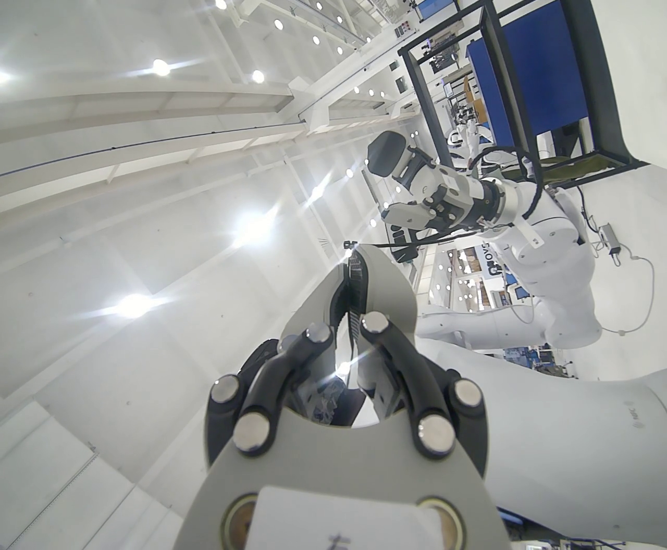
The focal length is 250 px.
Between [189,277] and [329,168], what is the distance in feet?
13.305

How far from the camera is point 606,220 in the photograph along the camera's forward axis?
2203 millimetres

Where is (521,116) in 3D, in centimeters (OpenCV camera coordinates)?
(74.4, -60.6, 101.2)

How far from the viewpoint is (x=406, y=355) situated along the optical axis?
0.079 meters

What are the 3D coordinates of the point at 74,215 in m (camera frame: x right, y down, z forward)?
(-3.895, -0.678, 3.274)

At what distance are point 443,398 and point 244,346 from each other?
5.201 m

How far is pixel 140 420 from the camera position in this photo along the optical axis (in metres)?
3.614

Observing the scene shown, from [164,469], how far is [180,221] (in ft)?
13.696

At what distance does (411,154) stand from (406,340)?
27.3 cm

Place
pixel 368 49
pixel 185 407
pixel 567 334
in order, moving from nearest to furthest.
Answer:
pixel 567 334, pixel 185 407, pixel 368 49

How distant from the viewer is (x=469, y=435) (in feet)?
0.202

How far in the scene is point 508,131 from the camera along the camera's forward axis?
1460 mm

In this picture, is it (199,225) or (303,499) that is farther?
(199,225)

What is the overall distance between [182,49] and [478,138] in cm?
461.5

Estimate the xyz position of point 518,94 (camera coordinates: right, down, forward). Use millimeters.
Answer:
(712, -685, 982)

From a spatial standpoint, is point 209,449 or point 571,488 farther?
point 571,488

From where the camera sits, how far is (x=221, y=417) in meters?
0.067

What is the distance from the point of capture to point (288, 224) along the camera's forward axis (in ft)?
17.596

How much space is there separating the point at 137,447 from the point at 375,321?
219.97 inches

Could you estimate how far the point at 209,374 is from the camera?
4.278 metres

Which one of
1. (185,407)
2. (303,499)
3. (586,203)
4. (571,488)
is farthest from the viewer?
(185,407)

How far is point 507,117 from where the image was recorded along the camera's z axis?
4.266 feet

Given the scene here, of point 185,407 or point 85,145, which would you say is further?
point 185,407
